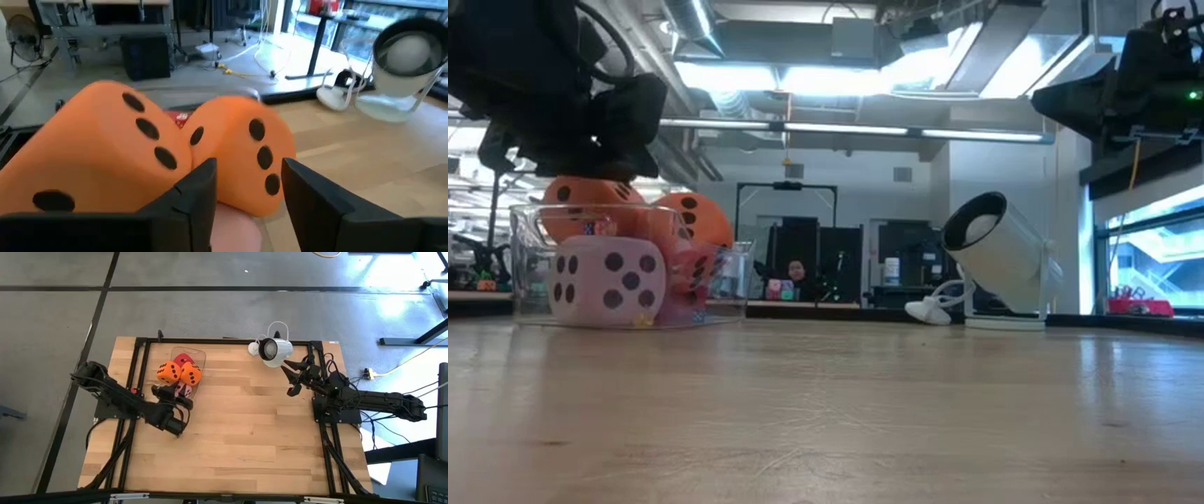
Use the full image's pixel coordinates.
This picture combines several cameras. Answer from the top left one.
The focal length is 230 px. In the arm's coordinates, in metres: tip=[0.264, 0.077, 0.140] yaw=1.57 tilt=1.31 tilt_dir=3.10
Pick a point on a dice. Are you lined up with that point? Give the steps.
Dice: at (105, 140)
Going straight down, the gripper lands at: (227, 231)
Offset right in the image ≈ -0.072 m
Offset up in the image ≈ 0.012 m
Image right, in the arm's axes = (cos(yaw), sin(yaw)) = (cos(1.57), sin(1.57)) = (0.001, 1.000)
Image up, in the arm's axes = (-sin(yaw), cos(yaw)) = (-1.000, 0.001)
Move = offset right × image right + offset up × image up = -0.072 × (0.001, 1.000) + 0.012 × (-1.000, 0.001) = (-0.012, -0.072) m
New position = tip + move = (0.264, 0.077) + (-0.012, -0.072) = (0.252, 0.005) m
Length of the move = √((-0.012)² + (-0.072)²) = 0.073 m
Lined up (within 0.02 m)? 0.073 ≥ 0.02, so no
